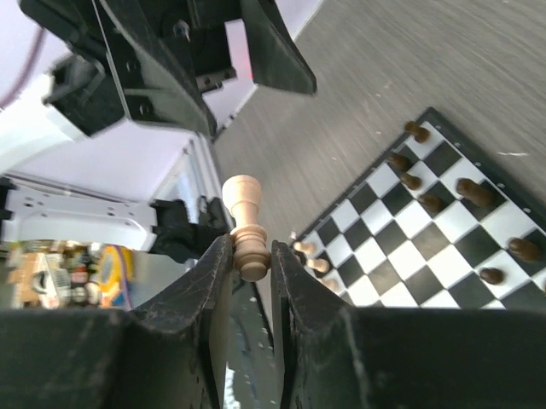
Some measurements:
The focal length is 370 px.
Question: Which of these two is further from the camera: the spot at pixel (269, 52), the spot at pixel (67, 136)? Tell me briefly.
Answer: The spot at pixel (67, 136) is farther.

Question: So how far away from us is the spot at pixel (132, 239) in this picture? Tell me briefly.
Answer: Maybe 0.543 m.

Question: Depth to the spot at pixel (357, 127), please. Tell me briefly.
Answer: It's roughly 0.512 m from the lens.

